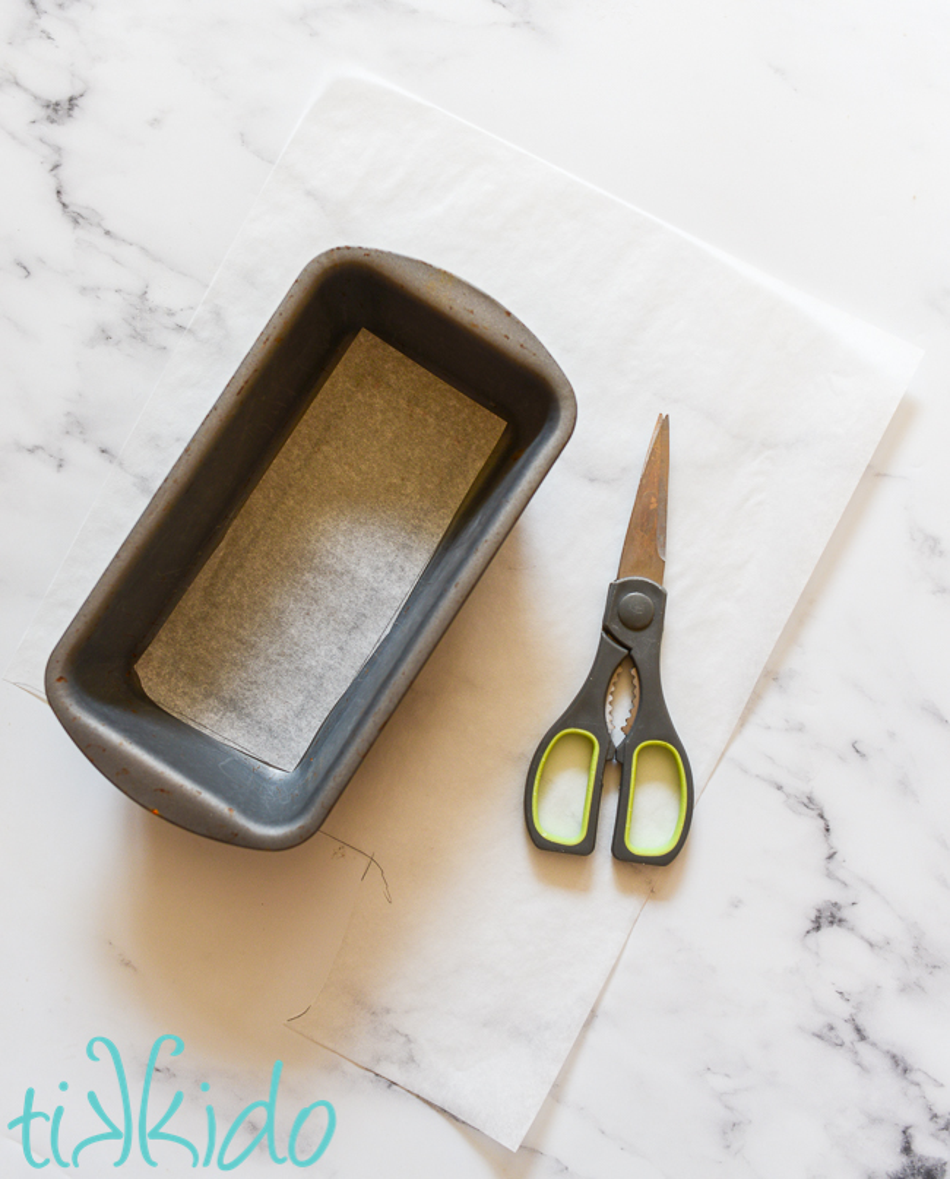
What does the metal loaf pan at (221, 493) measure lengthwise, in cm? About 25.4 centimetres
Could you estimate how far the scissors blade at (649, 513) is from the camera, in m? About 0.469 metres
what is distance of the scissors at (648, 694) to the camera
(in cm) About 46.5 centimetres
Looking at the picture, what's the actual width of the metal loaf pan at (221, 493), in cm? About 13.0 centimetres
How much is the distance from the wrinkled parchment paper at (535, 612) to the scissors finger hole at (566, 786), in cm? About 8.1 centimetres
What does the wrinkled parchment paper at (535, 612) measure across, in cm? About 33.2 centimetres
